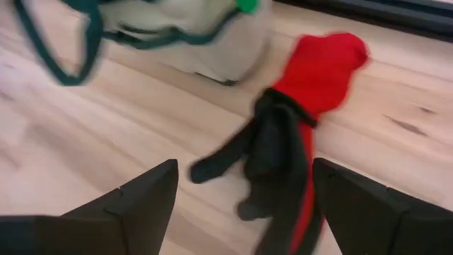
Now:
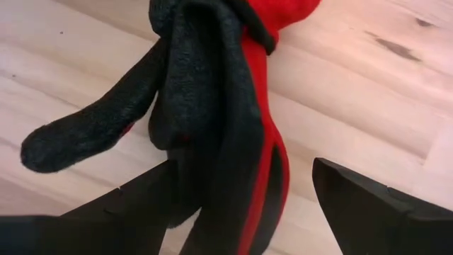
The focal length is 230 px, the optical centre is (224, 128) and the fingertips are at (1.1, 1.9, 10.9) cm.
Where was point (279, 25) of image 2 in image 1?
[318, 112]
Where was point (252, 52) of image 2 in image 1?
[304, 128]
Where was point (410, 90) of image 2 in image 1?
[421, 155]
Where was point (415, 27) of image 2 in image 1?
[421, 113]
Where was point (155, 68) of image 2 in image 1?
[250, 135]
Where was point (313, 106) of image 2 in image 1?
[346, 162]
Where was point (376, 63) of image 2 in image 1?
[392, 135]
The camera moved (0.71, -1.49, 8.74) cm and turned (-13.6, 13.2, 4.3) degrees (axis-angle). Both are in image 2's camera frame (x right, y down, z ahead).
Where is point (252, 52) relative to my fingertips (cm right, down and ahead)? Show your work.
Same point in image 1: (304, 128)
Lens distortion: small
With the camera's turn undone = (304, 128) rotated by (13.6, -13.2, -4.3) degrees = (247, 70)
Shift in y = 70 − 52 = 18 px
Pixels from centre = 70 − 128 = -58 px
Depth = (focal length × move down − pixels from centre × move ahead) / shift = (230 × (-1.49) − (-58) × 8.74) / 18 = (-342.7 − (-506.92)) / 18 = 164.22 / 18 = 9.1 cm
Right of the camera = (x − centre x) × depth / focal length = (252 − 224) × 9.1 / 230 = 1.1 cm
Down from the camera = (y − centre y) × depth / focal length = (52 − 128) × 9.1 / 230 = -3.0 cm
From the fingertips = (right, down, depth) − fingertips = (1.1, -3.0, 9.1) − (1.1, 1.9, 10.9) = (0.0, -4.9, -1.8) cm
Would the fingertips close on that exact spot? no
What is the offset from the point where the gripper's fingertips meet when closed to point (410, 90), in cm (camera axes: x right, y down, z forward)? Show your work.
Same point in image 1: (421, 155)
Lens distortion: small
With the camera's turn undone = (421, 155) rotated by (13.6, -13.2, -4.3) degrees = (343, 89)
Shift in x = 343 − 410 = -67 px
Pixels from centre = 343 − 224 = 119 px
Depth = (focal length × move right − pixels from centre × move ahead) / shift = (230 × 0.71 − 119 × 8.74) / (-67) = (163.3 − 1040.06) / (-67) = -876.76 / (-67) = 13.1 cm
Right of the camera ≈ 10.8 cm
Down from the camera ≈ -2.2 cm
From the fingertips = (right, down, depth) − fingertips = (10.8, -2.2, 13.1) − (1.1, 1.9, 10.9) = (9.7, -4.1, 2.2) cm
Would the fingertips close on that exact spot? no
